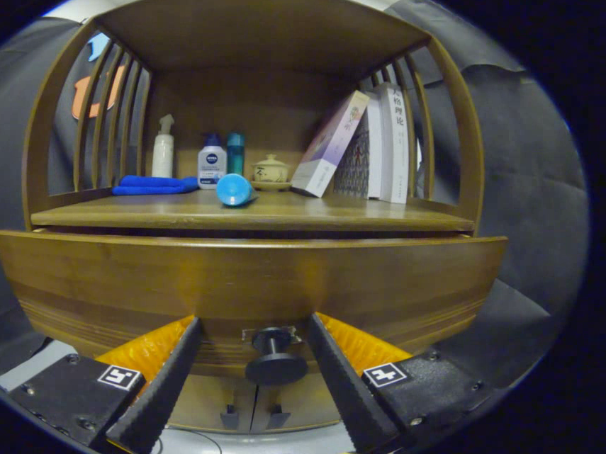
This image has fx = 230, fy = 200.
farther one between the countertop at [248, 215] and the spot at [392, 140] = the spot at [392, 140]
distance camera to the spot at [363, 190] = 0.405 meters
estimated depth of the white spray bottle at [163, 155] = 0.379 meters
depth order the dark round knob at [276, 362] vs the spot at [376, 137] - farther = the spot at [376, 137]
